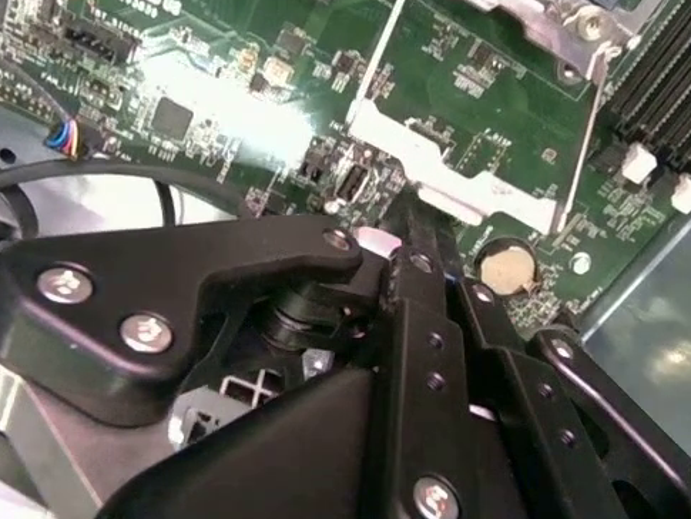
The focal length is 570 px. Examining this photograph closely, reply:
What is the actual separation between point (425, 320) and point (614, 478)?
0.046 m

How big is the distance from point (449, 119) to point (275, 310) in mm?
99

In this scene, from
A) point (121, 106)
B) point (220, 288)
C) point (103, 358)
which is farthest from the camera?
point (121, 106)

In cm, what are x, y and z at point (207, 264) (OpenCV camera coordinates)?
(-2.1, 0.1, 8.8)

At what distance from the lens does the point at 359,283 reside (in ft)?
0.377

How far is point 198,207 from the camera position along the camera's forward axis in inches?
8.32

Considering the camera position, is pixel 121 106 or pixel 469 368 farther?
pixel 121 106

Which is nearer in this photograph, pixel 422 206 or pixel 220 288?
pixel 220 288

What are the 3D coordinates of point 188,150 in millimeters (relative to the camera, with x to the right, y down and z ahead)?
(-51, -36, 187)

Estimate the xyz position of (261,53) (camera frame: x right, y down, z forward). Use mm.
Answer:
(-25, -62, 170)

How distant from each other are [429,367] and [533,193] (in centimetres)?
12.2

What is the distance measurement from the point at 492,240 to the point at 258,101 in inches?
3.63

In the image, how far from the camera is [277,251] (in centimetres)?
10.0

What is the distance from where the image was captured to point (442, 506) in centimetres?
6.2

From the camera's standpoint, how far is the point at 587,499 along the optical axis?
72 millimetres

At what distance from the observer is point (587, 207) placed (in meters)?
0.190

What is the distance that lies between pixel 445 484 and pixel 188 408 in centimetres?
8.7

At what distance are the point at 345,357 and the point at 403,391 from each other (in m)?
0.039

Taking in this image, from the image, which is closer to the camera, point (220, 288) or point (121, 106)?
point (220, 288)

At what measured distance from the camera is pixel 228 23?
16.6 centimetres

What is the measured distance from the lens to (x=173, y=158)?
188 millimetres

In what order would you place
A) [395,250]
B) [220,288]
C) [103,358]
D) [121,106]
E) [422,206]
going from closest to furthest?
[103,358] < [220,288] < [395,250] < [422,206] < [121,106]

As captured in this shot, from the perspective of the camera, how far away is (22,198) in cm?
18.7
